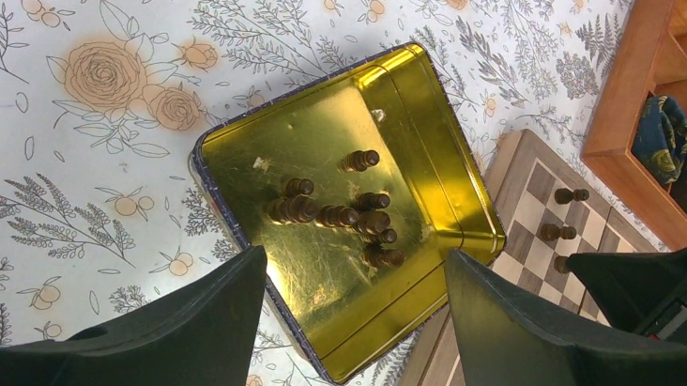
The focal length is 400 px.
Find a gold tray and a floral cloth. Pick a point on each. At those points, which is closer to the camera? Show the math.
Gold tray: at (351, 306), depth ≈ 29.7 cm
Floral cloth: at (116, 62), depth ≈ 23.6 cm
Compare the depths: 23.6 < 29.7
Closer to the camera: floral cloth
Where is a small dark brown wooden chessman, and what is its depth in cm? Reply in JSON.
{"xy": [564, 195], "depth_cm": 37.3}
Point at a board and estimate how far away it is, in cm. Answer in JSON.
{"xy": [528, 173], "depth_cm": 36.3}
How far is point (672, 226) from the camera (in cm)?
47.2
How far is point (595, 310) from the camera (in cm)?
40.2
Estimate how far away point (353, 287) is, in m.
0.299
